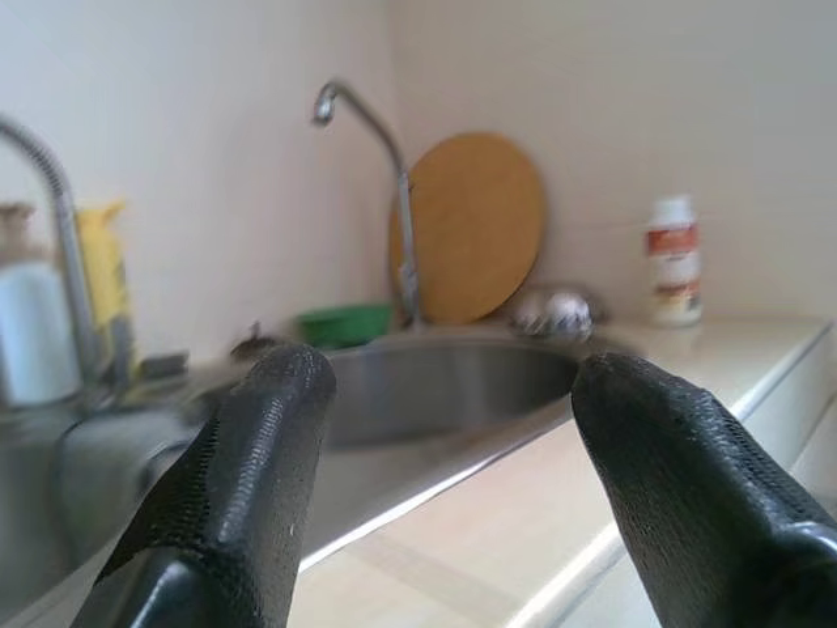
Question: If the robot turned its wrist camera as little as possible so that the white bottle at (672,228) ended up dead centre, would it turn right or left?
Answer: right

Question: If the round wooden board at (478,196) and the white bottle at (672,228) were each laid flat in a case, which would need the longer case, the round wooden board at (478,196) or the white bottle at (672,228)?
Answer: the round wooden board

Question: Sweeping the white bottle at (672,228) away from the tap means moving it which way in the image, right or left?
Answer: right

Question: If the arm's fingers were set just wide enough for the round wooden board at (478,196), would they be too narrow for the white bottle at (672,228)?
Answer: no

